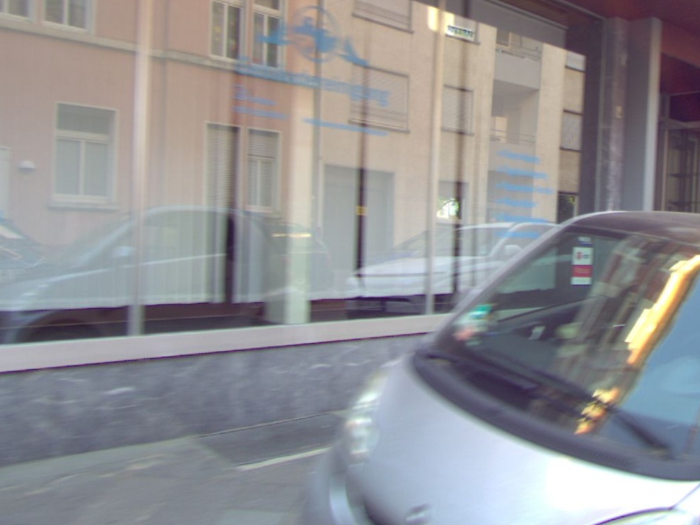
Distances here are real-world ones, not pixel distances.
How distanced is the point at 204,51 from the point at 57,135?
1.08m

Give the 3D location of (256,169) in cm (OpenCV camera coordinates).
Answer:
(-63, -64, 536)

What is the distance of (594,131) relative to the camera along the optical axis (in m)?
7.03

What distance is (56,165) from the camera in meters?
4.61

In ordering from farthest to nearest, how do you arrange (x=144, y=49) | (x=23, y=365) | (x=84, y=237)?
(x=84, y=237)
(x=144, y=49)
(x=23, y=365)

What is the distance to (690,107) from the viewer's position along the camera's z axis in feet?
32.5

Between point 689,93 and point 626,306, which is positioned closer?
point 626,306

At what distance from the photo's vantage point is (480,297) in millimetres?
2883

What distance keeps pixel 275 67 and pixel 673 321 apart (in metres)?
3.23

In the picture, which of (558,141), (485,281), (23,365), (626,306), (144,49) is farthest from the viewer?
(558,141)

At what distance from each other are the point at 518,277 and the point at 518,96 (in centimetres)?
446

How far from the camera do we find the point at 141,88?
484cm

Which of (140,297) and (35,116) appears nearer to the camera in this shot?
(35,116)

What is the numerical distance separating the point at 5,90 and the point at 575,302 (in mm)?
3317

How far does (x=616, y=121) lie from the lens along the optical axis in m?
6.87

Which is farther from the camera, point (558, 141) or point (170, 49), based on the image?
point (558, 141)

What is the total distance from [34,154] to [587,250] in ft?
10.7

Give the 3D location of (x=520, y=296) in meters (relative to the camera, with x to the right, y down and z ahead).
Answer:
(0.65, 0.13, 2.71)

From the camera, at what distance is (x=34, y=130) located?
4512mm

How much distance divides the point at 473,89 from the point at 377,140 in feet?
3.97

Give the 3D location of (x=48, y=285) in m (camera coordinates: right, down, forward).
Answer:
(-1.72, 0.13, 4.65)

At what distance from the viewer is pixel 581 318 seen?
3.33 m

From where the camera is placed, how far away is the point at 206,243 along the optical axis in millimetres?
5151
